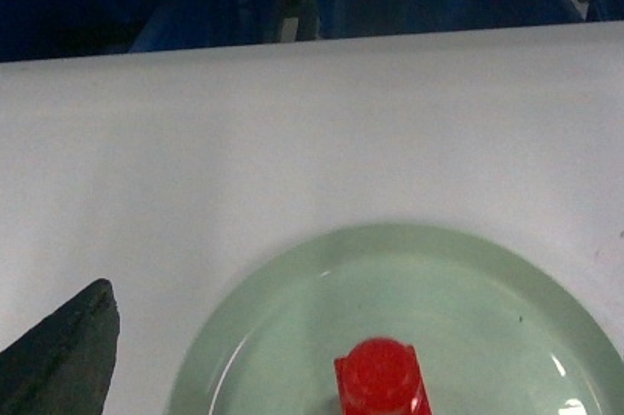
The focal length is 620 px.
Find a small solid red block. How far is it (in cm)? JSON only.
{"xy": [386, 411], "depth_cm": 20.1}
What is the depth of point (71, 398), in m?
0.083
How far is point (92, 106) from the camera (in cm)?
40.2
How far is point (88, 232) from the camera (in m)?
0.333
